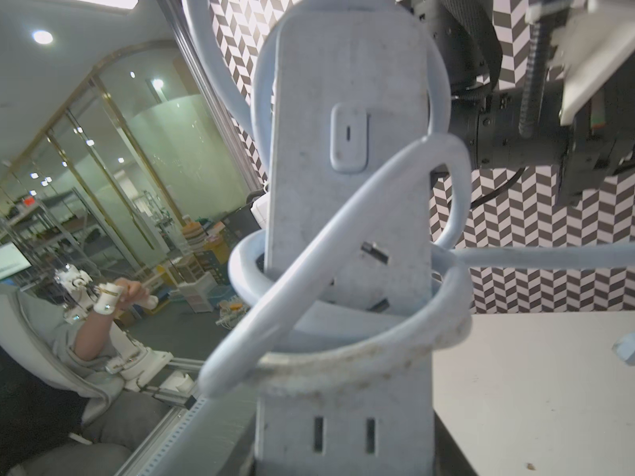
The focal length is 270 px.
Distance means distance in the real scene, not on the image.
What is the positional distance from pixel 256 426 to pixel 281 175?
0.06 m

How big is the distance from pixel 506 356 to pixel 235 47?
2.868 ft

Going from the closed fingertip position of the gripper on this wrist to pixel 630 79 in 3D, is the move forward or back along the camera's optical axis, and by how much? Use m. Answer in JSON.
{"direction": "forward", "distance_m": 0.050}

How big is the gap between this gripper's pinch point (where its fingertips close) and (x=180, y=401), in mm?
884

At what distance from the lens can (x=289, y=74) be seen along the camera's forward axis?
0.07m

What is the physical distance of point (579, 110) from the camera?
159 mm

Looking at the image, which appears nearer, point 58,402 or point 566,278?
point 566,278

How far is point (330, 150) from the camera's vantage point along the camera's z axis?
6.9 centimetres

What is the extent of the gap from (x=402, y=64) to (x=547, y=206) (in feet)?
2.08

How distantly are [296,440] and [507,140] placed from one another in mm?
251

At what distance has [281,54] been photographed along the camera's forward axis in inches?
2.90

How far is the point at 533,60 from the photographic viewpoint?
0.15m

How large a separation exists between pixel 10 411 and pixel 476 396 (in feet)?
4.02

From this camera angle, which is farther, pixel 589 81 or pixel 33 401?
pixel 33 401

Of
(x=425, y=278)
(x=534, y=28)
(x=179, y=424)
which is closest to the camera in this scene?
(x=425, y=278)

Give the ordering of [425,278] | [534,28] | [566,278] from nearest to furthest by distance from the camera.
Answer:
[425,278] < [534,28] < [566,278]

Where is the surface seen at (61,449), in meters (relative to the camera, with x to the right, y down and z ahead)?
(-0.757, 0.581, 0.784)

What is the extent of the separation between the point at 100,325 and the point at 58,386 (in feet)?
0.62

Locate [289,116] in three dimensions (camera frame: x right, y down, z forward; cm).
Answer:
(-0.7, -3.0, 7.1)

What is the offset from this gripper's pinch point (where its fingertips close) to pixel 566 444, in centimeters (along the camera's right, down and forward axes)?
(37.0, 23.9, 29.3)

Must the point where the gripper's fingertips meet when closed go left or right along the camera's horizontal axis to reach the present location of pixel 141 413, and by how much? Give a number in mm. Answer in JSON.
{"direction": "left", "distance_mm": 531}

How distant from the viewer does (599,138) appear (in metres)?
0.16

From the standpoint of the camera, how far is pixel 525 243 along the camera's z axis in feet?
1.89

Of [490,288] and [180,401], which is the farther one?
[180,401]

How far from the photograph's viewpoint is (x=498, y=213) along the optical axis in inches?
22.52

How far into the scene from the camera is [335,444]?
0.06m

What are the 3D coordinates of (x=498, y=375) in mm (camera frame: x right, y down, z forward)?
(352, 251, 505)
